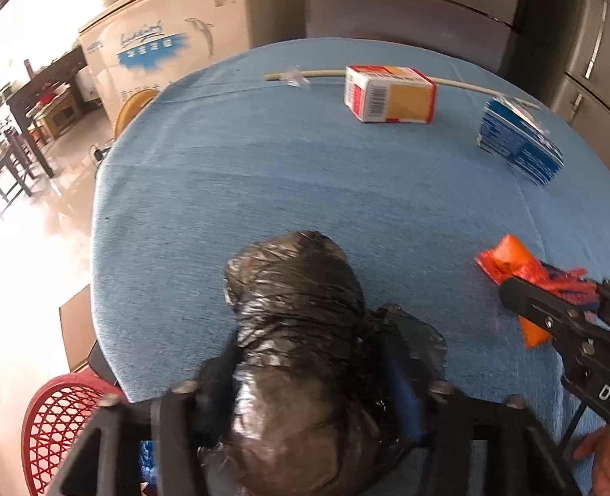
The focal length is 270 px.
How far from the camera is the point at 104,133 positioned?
5.028 ft

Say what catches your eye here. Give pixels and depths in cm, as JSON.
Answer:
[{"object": "crumpled black plastic bin bag", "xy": [299, 315], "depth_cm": 9.3}]

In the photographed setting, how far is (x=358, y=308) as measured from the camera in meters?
0.10

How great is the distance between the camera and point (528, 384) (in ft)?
0.33

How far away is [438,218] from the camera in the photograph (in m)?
0.17

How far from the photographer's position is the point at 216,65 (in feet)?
1.21

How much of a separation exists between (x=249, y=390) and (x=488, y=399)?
12.3cm

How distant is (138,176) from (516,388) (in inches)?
12.41

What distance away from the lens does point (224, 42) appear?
0.75 m

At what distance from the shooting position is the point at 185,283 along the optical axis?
141mm

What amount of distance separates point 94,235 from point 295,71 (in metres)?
0.32

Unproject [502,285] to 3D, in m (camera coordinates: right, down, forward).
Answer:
(0.108, 0.019, 0.117)

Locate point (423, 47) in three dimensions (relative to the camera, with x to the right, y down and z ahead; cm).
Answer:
(32.5, -57.4, 55.0)

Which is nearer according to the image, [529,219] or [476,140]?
[529,219]

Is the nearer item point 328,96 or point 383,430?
point 383,430

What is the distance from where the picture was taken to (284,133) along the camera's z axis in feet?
0.72

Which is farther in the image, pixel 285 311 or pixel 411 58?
pixel 411 58

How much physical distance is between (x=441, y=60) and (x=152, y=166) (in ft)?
2.03
